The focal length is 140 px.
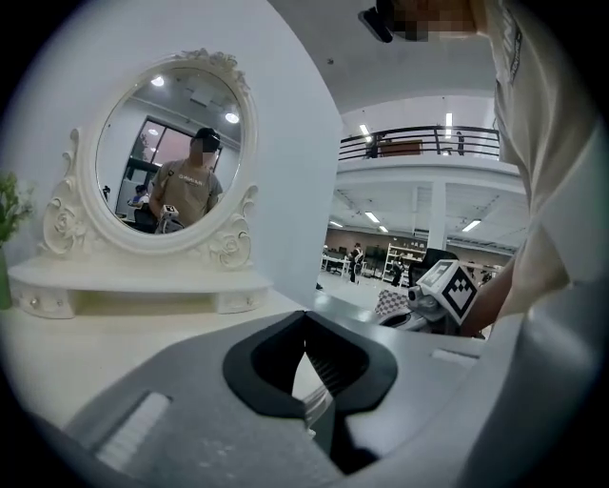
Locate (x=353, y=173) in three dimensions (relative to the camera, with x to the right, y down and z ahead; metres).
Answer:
(1.050, -1.424, 2.864)

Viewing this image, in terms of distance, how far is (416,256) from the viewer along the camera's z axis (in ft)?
15.930

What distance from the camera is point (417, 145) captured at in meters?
2.127

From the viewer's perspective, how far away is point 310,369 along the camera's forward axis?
237mm

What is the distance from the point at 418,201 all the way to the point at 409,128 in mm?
1664

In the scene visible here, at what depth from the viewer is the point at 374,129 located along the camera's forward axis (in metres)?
3.801

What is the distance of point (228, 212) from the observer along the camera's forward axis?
45.2cm

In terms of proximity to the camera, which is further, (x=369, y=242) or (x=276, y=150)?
(x=369, y=242)

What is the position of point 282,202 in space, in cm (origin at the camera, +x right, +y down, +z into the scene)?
(-10.5, -17.2, 64.8)

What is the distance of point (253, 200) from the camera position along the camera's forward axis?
0.520 metres

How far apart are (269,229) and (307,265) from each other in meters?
0.382

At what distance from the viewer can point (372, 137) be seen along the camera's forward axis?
2.815 m

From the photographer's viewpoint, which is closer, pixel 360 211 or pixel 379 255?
pixel 360 211

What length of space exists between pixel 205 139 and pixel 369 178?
294.2 centimetres

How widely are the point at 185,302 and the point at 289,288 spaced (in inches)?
20.74

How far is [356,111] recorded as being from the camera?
3.446m

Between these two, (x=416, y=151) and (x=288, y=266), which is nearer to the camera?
(x=288, y=266)

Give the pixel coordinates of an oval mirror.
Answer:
[176, 153]
